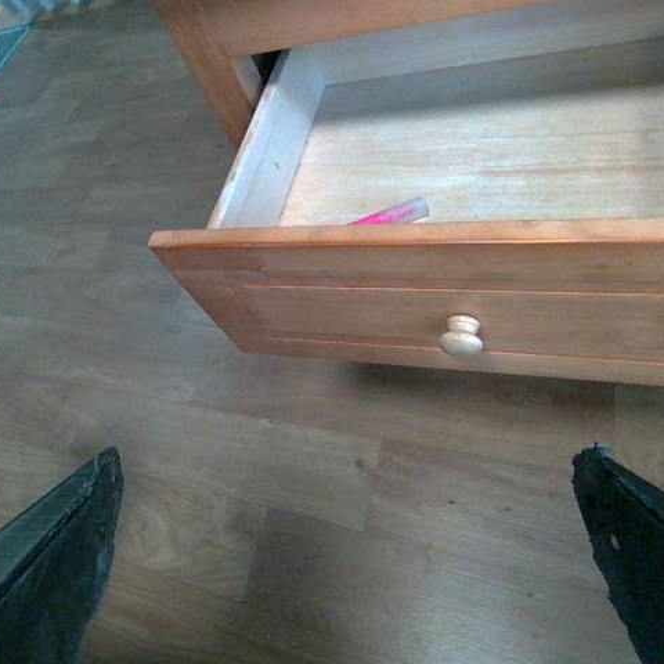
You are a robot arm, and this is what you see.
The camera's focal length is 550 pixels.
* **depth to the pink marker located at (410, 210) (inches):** 16
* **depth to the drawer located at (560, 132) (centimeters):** 41
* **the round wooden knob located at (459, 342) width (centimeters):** 2
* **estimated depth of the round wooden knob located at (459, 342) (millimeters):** 313
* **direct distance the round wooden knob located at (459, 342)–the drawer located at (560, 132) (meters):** 0.21
